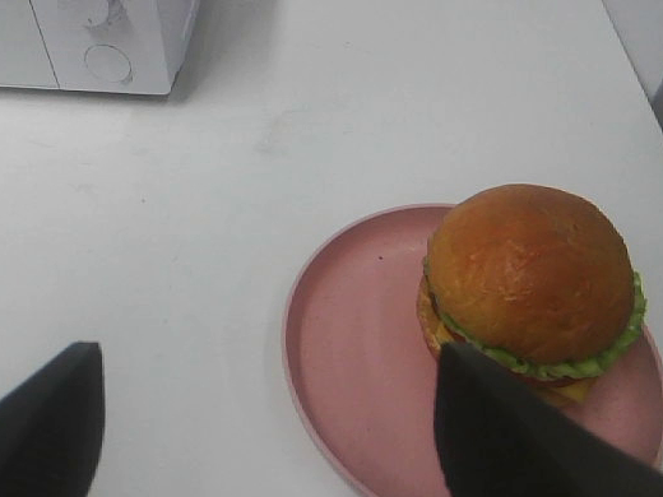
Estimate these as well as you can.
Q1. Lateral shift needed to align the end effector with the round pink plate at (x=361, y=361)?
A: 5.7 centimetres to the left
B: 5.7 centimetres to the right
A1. B

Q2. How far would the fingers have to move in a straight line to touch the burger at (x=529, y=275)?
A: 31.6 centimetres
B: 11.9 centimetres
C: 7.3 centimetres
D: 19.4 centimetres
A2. D

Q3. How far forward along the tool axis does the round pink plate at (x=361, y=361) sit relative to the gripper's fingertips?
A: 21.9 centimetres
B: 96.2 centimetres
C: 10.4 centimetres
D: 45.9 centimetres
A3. A

